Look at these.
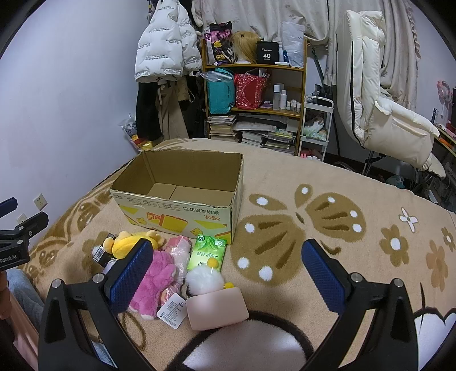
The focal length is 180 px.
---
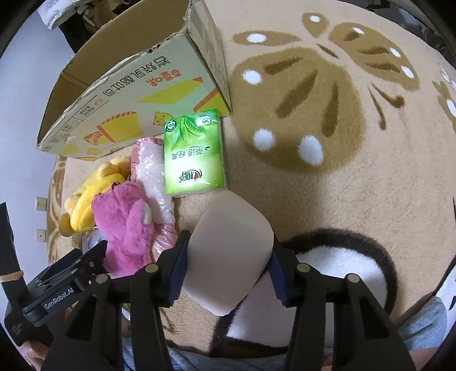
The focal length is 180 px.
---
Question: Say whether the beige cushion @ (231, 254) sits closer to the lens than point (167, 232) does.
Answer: Yes.

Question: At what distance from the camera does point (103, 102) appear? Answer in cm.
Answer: 9.9 cm.

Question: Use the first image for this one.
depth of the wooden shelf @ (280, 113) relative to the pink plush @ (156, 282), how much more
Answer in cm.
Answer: 85.2 cm.

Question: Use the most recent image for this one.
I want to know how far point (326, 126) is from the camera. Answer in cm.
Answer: 14.1 cm.

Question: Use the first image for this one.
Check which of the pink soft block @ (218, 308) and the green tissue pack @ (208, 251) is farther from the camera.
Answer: The green tissue pack.

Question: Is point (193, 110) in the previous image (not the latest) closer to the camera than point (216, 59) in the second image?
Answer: No.

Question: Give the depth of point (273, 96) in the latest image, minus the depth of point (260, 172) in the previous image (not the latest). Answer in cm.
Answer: -34.6 cm.

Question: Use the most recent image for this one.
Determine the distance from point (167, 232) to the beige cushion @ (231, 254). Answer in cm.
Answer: 7.7 cm.

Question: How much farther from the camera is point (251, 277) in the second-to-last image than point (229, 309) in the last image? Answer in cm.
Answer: 17.2 cm.

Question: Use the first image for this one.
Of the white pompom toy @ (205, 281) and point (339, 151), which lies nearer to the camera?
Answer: The white pompom toy @ (205, 281).

